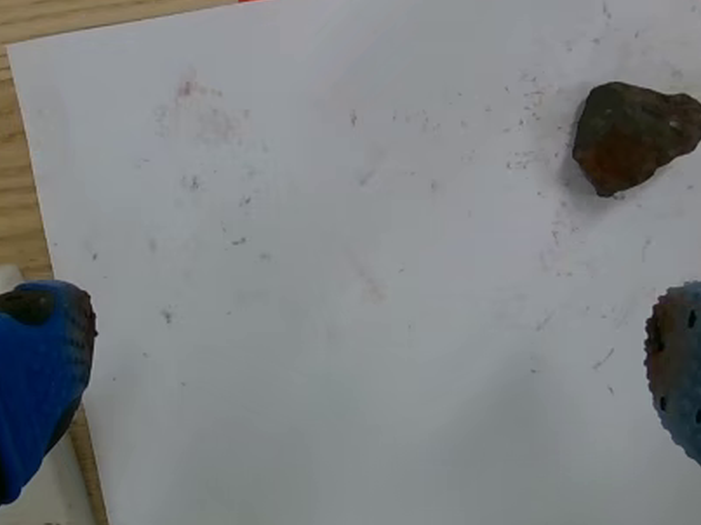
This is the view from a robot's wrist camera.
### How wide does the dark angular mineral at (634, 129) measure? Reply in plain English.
The true width of the dark angular mineral at (634, 129) is 2.4 centimeters.

